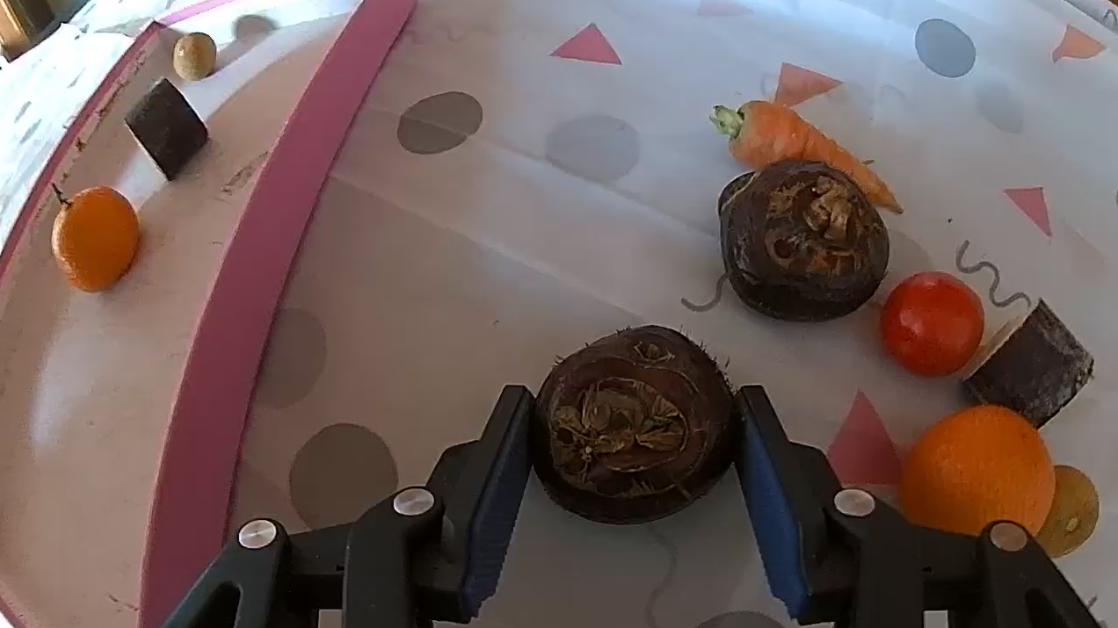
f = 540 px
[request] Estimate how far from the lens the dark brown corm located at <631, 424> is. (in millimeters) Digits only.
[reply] 96
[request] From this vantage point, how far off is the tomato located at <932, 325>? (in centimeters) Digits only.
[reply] 11.5
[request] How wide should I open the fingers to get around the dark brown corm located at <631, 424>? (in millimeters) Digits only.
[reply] 42
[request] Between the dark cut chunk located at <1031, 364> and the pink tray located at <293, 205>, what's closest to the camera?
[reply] dark cut chunk
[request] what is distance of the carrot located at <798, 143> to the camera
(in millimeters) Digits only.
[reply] 147
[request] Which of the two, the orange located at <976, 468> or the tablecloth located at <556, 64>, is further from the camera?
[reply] tablecloth
